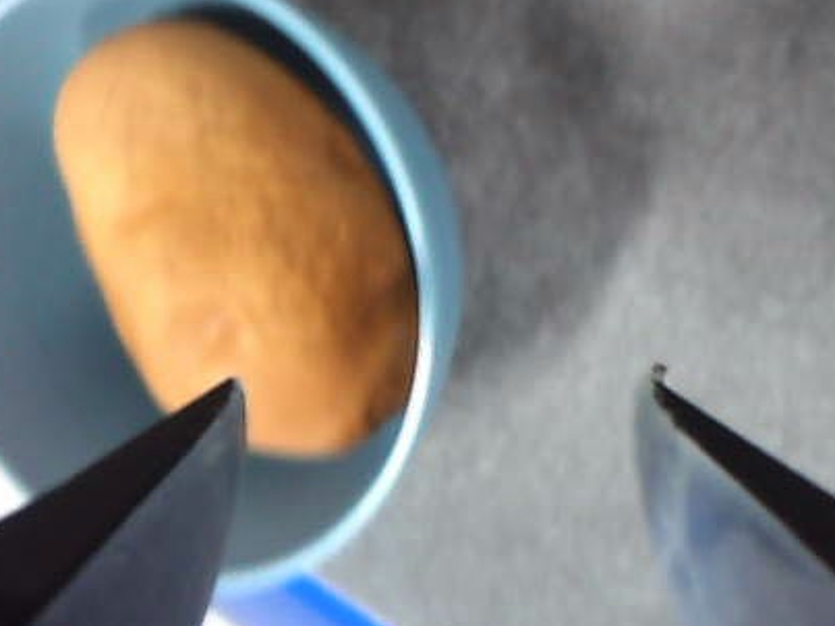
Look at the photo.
Between the potato and the blue bowl seen at <36, 370>, which object is the farther one from the gripper's fingertips? -> The blue bowl
which way does the blue strip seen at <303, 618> need to move to get to the blue bowl seen at <36, 370>? left or right? -> Left
Which way does the blue bowl seen at <36, 370> have to go in the picture to reach the blue strip? Up or down? -> Down
Answer farther or closer: relative to the camera, which way must the potato move to reach the blue strip? -> Farther
